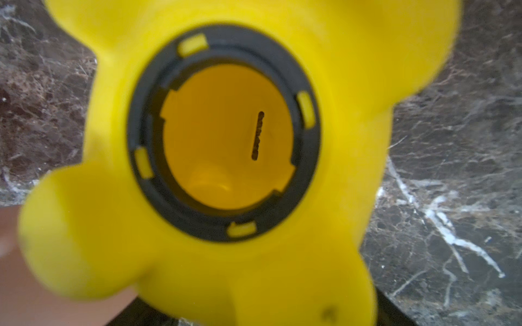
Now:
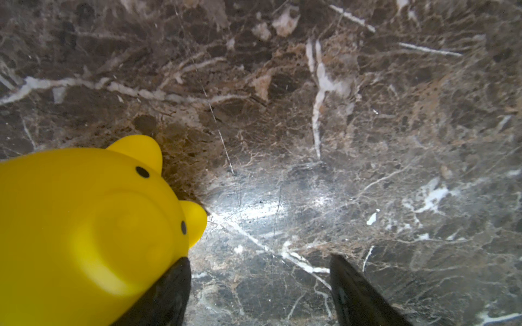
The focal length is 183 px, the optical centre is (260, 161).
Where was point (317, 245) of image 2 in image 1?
[476, 210]
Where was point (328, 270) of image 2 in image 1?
[472, 247]
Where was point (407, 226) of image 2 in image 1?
out of view
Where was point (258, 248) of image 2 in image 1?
[402, 197]
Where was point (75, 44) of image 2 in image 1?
out of view
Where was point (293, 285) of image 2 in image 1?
[420, 255]
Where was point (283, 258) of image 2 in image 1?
[425, 217]
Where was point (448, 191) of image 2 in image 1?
out of view
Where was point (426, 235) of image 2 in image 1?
out of view
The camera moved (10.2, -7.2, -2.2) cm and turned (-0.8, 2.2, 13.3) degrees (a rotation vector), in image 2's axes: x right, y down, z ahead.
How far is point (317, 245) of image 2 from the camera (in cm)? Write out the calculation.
Same point in image 1: (476, 210)
Lens distortion: small, but non-square pixels can throw off triangulation
Depth ~ 15.7 cm
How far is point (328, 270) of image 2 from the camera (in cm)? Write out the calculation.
Same point in image 1: (472, 247)
Lens distortion: small, but non-square pixels can throw off triangulation
Depth ~ 16.5 cm
